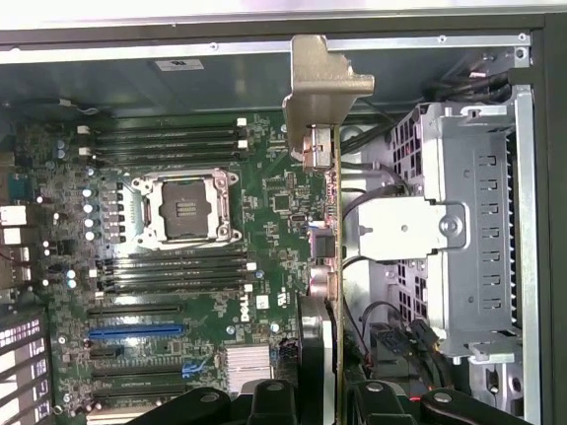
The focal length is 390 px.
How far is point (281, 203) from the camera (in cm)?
38.1
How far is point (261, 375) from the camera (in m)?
0.382
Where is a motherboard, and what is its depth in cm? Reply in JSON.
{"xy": [174, 258], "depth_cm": 37.7}
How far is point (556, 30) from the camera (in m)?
0.237
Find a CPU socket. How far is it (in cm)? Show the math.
Position in the image: (186, 202)
Opposite edges: (144, 211), (229, 207)
Apparent span = √((229 - 144)² + (211 - 207)²) = 85 px
Actual span ≈ 8.2 cm
Distance = focal length · actual span / apparent span = 390 · 8.2 / 85 = 37.6 cm
